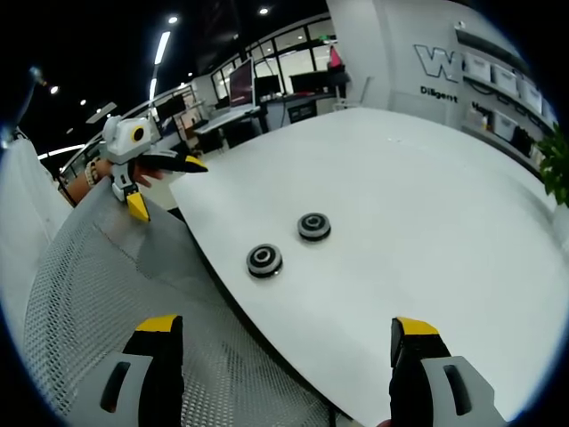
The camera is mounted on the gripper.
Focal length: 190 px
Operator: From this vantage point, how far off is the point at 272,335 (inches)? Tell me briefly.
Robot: The range from the camera to the point at 272,335 is 6.1 inches.
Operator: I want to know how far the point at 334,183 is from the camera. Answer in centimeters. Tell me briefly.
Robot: Along the camera's viewing axis, the point at 334,183 is 33.8 centimeters out.
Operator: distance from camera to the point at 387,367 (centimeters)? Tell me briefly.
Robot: The point at 387,367 is at a depth of 10.4 centimeters.
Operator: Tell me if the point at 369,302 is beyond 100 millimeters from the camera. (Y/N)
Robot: Y
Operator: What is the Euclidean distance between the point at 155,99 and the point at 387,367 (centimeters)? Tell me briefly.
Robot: distance from the point at 155,99 to the point at 387,367 is roughly 641.7 centimeters
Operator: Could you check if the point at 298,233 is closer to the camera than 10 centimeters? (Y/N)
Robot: N
